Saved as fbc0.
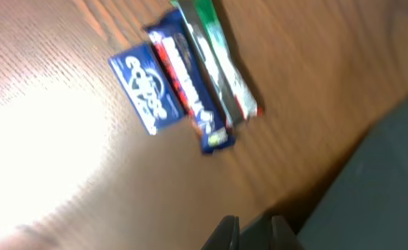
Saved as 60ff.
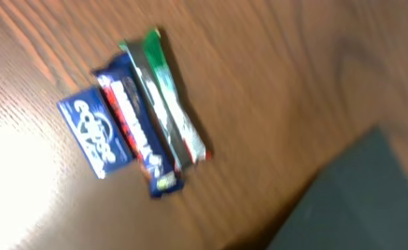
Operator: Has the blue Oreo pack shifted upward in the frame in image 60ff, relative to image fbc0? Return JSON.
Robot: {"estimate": "no"}
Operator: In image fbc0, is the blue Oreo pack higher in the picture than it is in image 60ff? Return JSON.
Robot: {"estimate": "yes"}
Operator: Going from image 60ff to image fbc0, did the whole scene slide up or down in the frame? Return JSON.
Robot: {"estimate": "up"}
